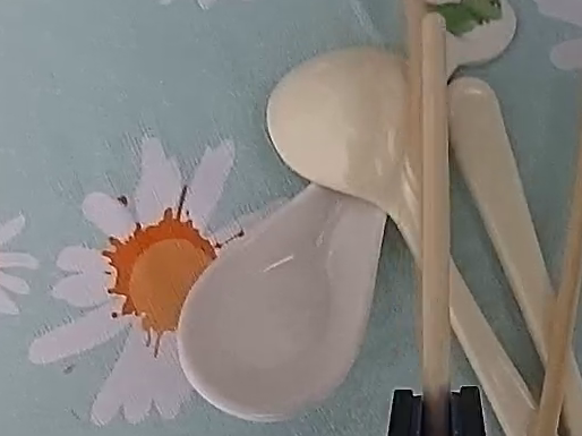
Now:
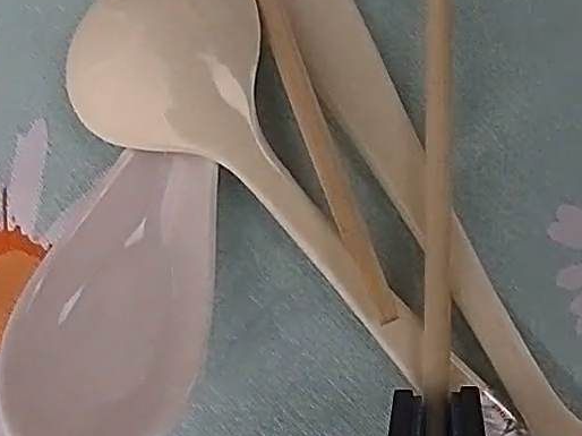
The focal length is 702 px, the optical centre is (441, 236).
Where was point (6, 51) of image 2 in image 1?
[209, 76]
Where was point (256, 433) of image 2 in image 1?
out of view
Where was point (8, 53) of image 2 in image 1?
[210, 78]
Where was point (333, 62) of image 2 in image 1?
[483, 163]
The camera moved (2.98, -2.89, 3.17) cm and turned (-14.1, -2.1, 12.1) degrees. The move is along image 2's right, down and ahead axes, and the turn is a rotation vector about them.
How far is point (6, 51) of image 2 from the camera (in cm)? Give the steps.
In image 1: (209, 76)
Lens distortion: too large to triangulate
Estimated depth ≈ 12.9 cm
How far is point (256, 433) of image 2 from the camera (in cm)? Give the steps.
In image 1: out of view, so can't triangulate
Estimated depth ≈ 13.0 cm
